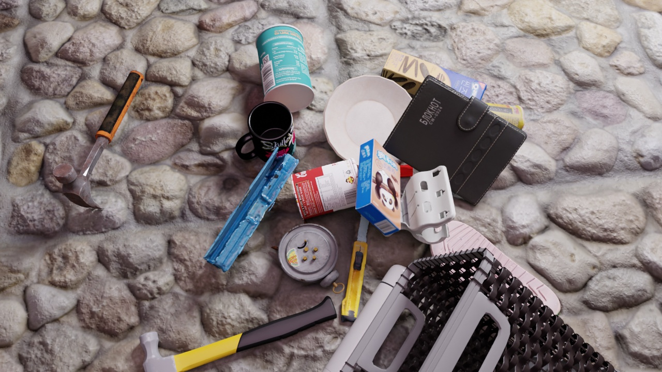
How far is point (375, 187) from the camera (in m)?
0.802
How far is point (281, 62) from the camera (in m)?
0.904
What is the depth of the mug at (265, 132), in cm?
89.4
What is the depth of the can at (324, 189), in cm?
85.5
